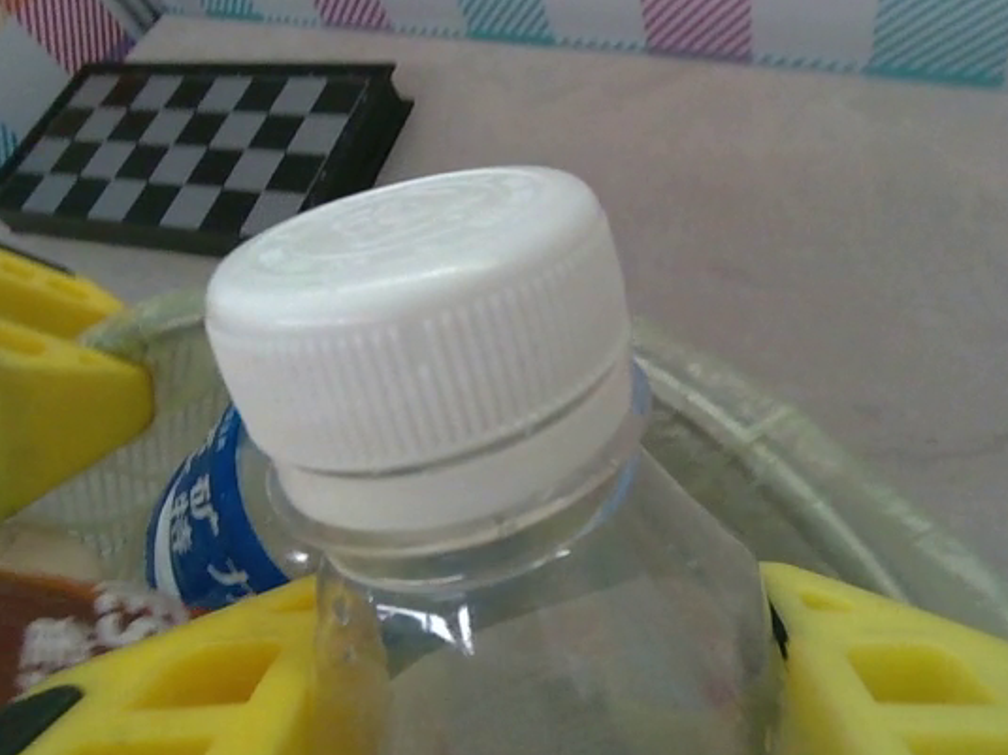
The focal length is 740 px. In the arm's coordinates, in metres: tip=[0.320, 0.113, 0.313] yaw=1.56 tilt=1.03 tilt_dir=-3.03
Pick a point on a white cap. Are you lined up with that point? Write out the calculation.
White cap: at (421, 334)
Where the gripper would land if it went straight down: (560, 605)
Offset right in the image ≈ 0.001 m
Offset up in the image ≈ 0.009 m
Image right, in the arm's axes = (cos(yaw), sin(yaw)) = (cos(1.56), sin(1.56)) = (0.011, 1.000)
Image up, in the arm's axes = (-sin(yaw), cos(yaw)) = (-1.000, 0.011)
Move = offset right × image right + offset up × image up = 0.001 × (0.011, 1.000) + 0.009 × (-1.000, 0.011) = (-0.009, 0.001) m
Goal = tip + move = (0.320, 0.113) + (-0.009, 0.001) = (0.311, 0.114) m
Length of the move = √((-0.009)² + 0.001²) = 0.009 m
Lined up (within 0.02 m)? 0.009 < 0.02, so yes
